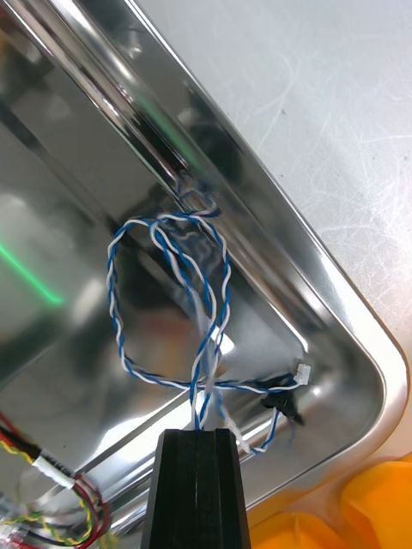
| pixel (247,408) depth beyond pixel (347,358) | 3 cm |
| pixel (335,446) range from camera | 14 cm |
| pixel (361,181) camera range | 13 cm |
